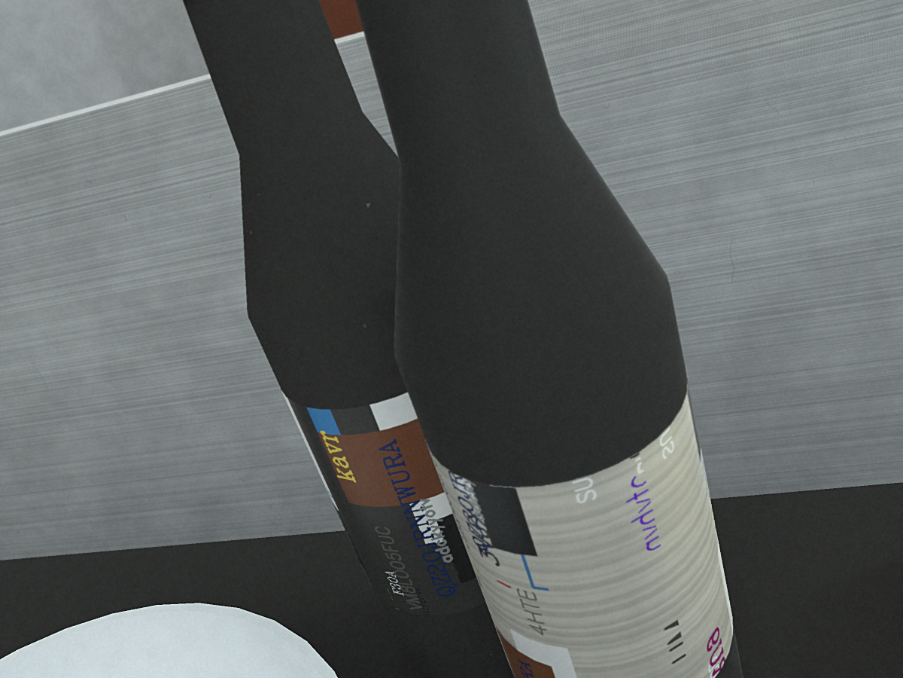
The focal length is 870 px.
How far does pixel x=526, y=17 lie from the point of view of this shot?

Approximately 0.152 m.

At what distance from the camera does pixel x=539, y=4 appear?

Approximately 0.535 m.

Has pixel x=293, y=217 got more than 0.1 m of space between it and the camera?

Yep.

Depth estimate for pixel x=820, y=666, please.

Approximately 0.250 m.

Need the farther of pixel x=297, y=611 and pixel x=461, y=584 from the camera.

Pixel x=297, y=611.

Estimate the camera's range to pixel x=431, y=514.

Approximately 0.235 m.

Taking depth into account, what's the distance between pixel x=820, y=666 and pixel x=526, y=17?

Approximately 0.201 m.

Determine the distance from pixel x=293, y=217 to pixel x=461, y=584.

Approximately 0.115 m.

